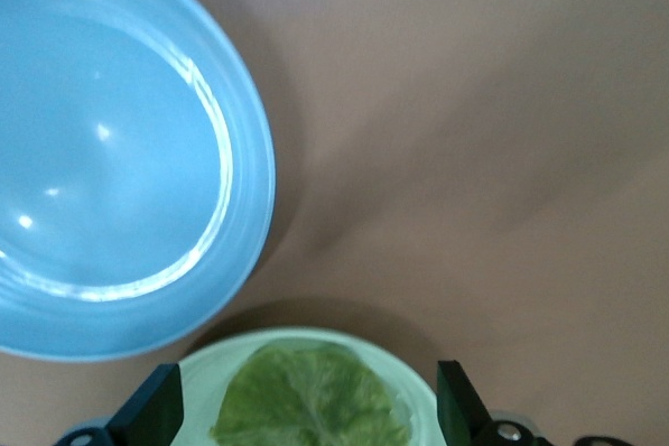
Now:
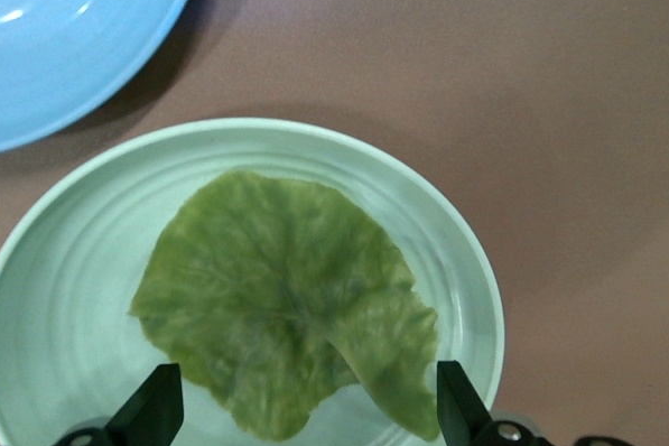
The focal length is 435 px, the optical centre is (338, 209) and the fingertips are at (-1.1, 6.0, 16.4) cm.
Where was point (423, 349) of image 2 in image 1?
out of view
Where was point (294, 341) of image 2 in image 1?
[312, 442]
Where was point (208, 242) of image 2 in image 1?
[257, 385]
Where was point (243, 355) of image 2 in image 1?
out of view
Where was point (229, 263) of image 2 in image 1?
[270, 398]
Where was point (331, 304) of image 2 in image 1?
[336, 421]
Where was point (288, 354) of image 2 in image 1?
out of view
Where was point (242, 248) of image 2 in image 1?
[279, 389]
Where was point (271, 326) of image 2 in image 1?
[297, 435]
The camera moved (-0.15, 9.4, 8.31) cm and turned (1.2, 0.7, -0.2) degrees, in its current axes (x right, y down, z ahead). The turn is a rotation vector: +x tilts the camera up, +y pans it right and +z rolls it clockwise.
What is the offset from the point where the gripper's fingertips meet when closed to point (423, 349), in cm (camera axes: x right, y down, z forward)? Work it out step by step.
In image 1: out of view, so can't triangulate
Estimated depth ≈ 17.6 cm
Right of the camera = (x - centre x) × depth / focal length = (423 - 338) × 17.6 / 435 = 3.4 cm
Down from the camera = (y - centre y) × depth / focal length = (349 - 209) × 17.6 / 435 = 5.7 cm
From the fingertips = (right, down, depth) - fingertips = (3.4, 5.7, 17.6) - (-1.1, 6.0, 16.4) = (4.5, -0.3, 1.2) cm
Between the fingers? maybe
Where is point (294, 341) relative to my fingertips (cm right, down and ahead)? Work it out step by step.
In image 1: (312, 442)
Lens distortion: small
With the camera's turn undone = (312, 442) rotated by (-1.2, -0.7, 0.2) degrees = (305, 454)
Parallax in y = 454 - 341 = 113 px
Pixels from centre = 454 - 209 = 245 px
Depth = (focal length × move down - pixels from centre × move ahead) / parallax = (435 × 9.4 - 245 × 8.31) / 113 = (4089 - 2035.95) / 113 = 2053.05 / 113 = 18.2 cm
Right of the camera = (x - centre x) × depth / focal length = (294 - 338) × 18.2 / 435 = -1.8 cm
Down from the camera = (y - centre y) × depth / focal length = (341 - 209) × 18.2 / 435 = 5.5 cm
From the fingertips = (right, down, depth) - fingertips = (-1.8, 5.5, 18.2) - (-1.1, 6.0, 16.4) = (-0.7, -0.5, 1.8) cm
Between the fingers? no
